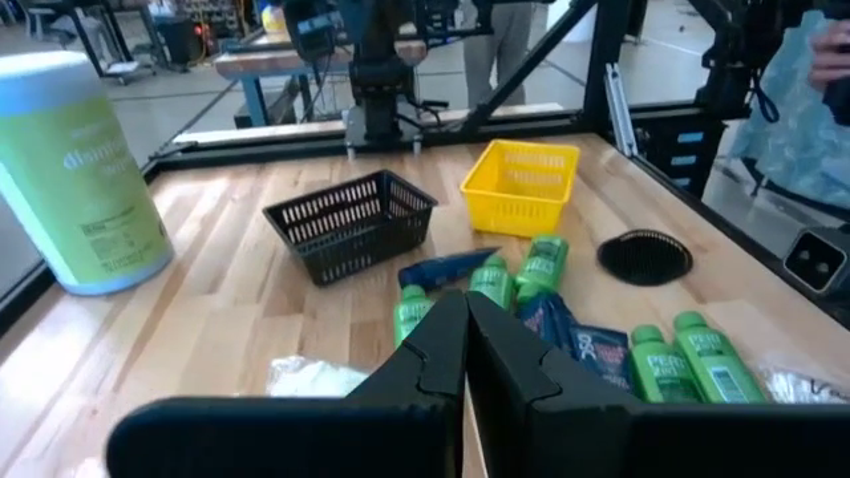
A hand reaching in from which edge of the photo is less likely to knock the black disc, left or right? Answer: left
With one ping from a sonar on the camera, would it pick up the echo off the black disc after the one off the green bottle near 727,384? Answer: yes
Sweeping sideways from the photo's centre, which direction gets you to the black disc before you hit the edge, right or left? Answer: right
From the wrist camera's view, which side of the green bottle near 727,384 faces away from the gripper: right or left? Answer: right
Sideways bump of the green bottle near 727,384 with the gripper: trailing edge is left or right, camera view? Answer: left
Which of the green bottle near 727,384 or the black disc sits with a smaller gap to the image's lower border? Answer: the green bottle
